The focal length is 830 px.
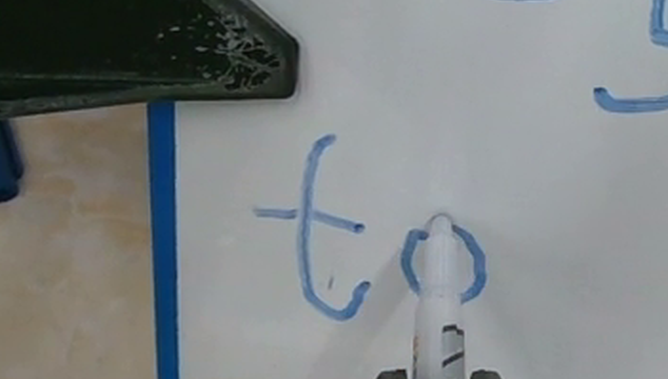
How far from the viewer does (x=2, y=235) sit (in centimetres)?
28.2

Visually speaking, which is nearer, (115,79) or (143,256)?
(115,79)

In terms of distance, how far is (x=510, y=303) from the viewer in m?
0.202

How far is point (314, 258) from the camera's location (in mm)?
203

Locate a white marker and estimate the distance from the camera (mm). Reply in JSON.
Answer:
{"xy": [438, 328], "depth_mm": 153}

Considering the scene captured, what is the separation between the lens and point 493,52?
173 mm

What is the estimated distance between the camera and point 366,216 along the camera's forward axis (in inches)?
7.71

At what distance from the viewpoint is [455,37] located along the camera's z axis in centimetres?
17.2

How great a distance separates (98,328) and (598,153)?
168 millimetres

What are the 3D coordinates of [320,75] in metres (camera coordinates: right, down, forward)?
(-0.002, -0.024, 0.181)

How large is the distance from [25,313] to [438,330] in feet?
0.544

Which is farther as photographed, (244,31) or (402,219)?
(402,219)

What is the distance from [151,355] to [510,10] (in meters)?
0.161

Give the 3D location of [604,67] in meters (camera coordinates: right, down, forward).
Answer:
(0.057, -0.026, 0.170)

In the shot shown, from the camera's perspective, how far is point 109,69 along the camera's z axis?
0.577 ft

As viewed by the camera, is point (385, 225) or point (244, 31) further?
point (385, 225)

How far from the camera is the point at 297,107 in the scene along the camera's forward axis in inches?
7.28

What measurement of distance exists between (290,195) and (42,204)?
12.3cm
